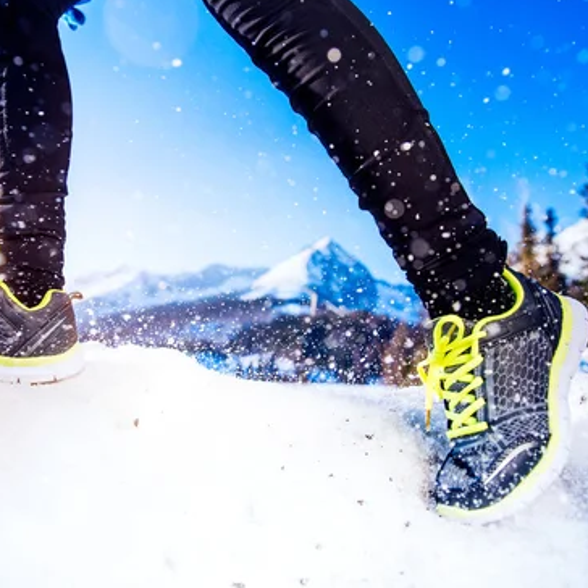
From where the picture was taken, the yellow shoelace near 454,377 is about 0.58 meters away.
